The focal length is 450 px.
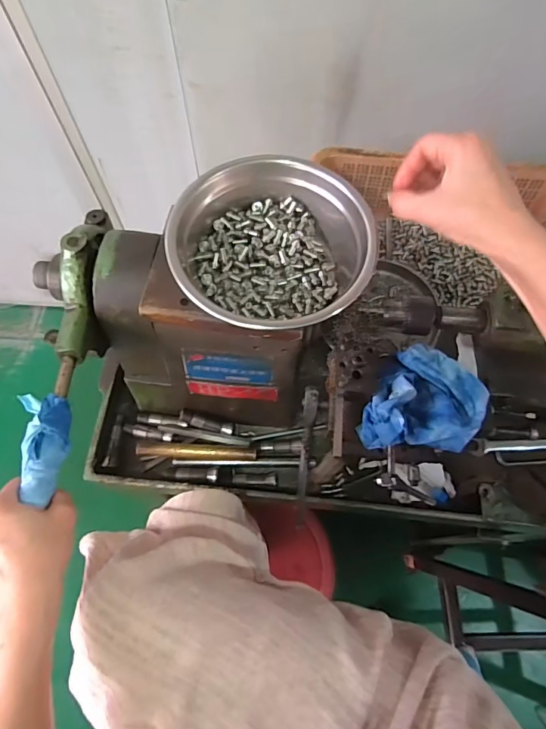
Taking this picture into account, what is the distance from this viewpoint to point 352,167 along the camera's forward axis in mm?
682

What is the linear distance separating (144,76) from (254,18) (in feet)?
0.635

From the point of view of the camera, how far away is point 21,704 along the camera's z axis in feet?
0.972

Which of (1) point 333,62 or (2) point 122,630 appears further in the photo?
(1) point 333,62

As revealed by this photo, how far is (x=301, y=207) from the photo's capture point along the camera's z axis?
0.423 meters

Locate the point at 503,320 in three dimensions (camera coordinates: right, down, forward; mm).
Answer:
(228, -44, 437)

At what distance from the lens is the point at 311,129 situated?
0.728 m

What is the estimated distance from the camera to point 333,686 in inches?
14.17

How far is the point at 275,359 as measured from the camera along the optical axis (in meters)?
0.478

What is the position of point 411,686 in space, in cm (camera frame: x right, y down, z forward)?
(11.4, 26.3, 37.5)

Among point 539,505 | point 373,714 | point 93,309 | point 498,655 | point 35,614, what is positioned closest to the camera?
point 35,614

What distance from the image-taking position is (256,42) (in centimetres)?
64.4

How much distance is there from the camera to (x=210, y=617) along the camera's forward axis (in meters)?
0.367

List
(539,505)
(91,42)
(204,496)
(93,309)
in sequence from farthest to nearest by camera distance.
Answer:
(91,42)
(539,505)
(204,496)
(93,309)

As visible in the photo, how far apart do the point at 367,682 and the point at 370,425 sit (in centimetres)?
20.6

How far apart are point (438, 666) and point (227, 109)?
2.547 feet

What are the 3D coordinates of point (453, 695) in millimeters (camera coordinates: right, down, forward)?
(147, 269, 373)

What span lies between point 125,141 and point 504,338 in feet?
2.424

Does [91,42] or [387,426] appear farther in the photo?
[91,42]

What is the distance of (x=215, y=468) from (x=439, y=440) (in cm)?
31.2

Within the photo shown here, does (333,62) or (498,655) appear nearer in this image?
(333,62)

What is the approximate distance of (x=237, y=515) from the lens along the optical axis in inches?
20.54

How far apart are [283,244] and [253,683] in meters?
0.361
